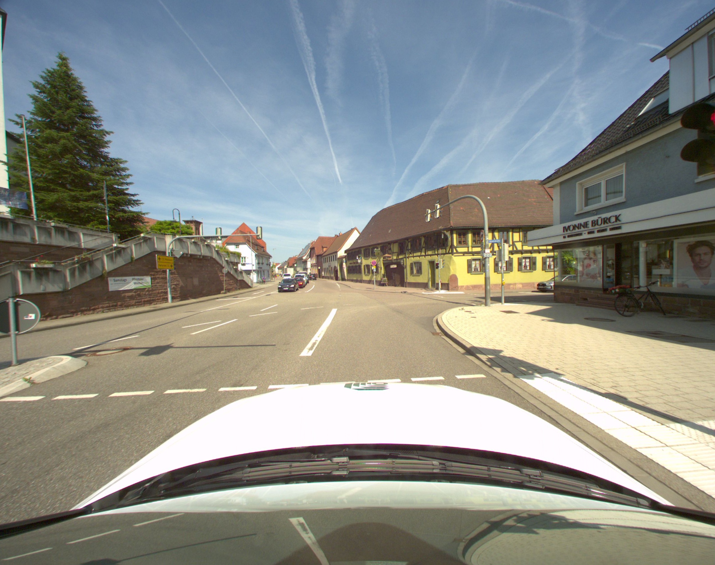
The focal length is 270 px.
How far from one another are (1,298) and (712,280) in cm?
2488

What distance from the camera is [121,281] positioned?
16722 mm

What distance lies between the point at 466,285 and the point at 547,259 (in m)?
9.92

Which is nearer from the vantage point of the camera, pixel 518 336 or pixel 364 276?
pixel 518 336

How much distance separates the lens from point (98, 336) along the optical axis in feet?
27.2

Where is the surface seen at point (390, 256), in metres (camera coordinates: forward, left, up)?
(36.04, -3.75, 3.22)

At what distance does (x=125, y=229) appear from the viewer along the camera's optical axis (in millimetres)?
23213

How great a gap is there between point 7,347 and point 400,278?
31.9 meters

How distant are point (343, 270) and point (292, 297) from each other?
3424 cm

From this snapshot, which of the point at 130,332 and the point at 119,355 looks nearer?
the point at 119,355

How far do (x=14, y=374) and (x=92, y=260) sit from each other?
45.4 feet

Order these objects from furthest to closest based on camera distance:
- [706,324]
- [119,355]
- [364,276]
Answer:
[364,276] → [706,324] → [119,355]

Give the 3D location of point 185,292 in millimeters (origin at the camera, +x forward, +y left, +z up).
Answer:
(23796, 15740, -1004)

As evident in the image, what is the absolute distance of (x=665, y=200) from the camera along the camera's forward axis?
8938mm

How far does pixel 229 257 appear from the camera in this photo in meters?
38.9

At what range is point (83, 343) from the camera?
7035 millimetres

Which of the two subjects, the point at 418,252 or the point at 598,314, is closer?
the point at 598,314

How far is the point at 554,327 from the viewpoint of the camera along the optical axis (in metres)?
7.39

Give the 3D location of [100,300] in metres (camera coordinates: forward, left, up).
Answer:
(15.27, 14.97, -1.08)

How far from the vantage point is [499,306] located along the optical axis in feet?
42.3

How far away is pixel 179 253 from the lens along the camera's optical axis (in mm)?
21025

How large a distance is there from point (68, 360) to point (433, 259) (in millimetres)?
28533

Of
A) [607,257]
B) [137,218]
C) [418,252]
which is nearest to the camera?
[607,257]
